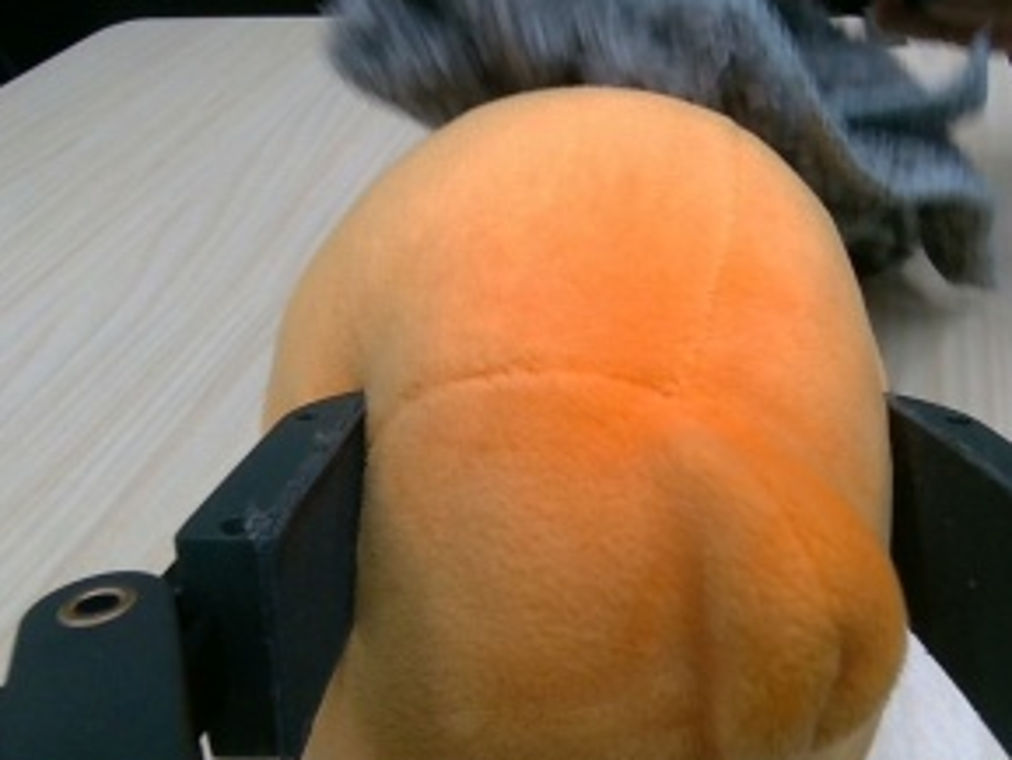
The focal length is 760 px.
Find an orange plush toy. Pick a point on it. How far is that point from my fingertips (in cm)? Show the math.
Where the fingertips would meet: at (622, 436), depth ~ 11.2 cm
Orange plush toy: at (583, 302), depth ~ 8.1 cm
Ahead = object depth - fingertip depth = 8.1 - 11.2 = -3.1 cm
Right of the fingertips ~ -0.7 cm
Down from the fingertips ~ -1.6 cm
Straight-line distance = sqrt(ahead**2 + right**2 + down**2) = sqrt((-3.1)**2 + (-0.7)**2 + (-1.6)**2) = 3.6 cm
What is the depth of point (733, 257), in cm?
8.4
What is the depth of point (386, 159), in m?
0.343
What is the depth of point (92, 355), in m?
0.266
